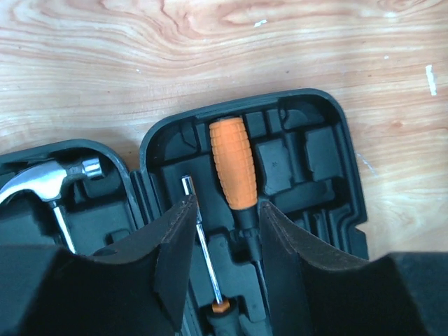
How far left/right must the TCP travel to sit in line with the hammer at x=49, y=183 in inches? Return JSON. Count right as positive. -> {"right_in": -4.5}
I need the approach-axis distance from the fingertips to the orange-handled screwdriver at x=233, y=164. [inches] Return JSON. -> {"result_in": 1.5}
